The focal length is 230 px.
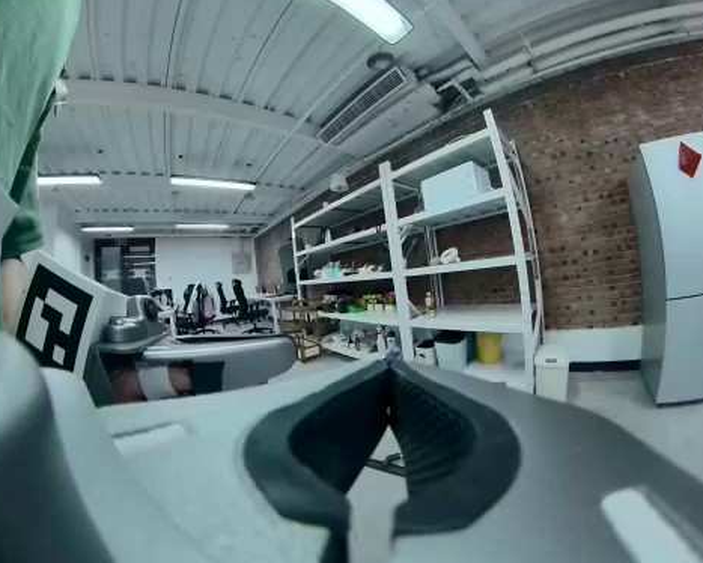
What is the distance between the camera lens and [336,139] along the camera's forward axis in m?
2.320

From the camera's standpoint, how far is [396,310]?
2.215 m

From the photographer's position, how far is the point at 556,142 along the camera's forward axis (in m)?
1.124

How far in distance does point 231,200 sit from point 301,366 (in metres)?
3.937

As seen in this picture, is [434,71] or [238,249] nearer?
[434,71]

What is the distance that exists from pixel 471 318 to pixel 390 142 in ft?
6.952

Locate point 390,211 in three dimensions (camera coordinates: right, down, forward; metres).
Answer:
(0.316, -0.579, 1.794)

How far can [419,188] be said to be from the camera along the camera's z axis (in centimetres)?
214.4

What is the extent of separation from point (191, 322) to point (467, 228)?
469.4 centimetres

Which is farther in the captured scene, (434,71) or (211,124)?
(211,124)

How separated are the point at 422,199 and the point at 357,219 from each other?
108.6 cm

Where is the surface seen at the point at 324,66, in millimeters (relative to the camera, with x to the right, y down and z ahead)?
(-316, -1830, 1477)

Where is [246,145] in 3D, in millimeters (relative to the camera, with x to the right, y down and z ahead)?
(-1459, -1738, 2612)

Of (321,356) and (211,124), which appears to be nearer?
(211,124)

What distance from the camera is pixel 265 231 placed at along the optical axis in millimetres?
6169

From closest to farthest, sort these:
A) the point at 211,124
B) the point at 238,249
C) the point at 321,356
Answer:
the point at 211,124, the point at 321,356, the point at 238,249

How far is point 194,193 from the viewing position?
392.2cm

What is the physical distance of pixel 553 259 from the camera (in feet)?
4.429

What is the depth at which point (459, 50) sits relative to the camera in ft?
3.927

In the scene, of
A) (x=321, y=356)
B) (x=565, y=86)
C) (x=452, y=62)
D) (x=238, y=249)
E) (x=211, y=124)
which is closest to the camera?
(x=565, y=86)

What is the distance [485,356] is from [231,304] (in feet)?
19.329

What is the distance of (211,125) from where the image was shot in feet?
6.895

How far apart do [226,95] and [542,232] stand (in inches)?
123.38
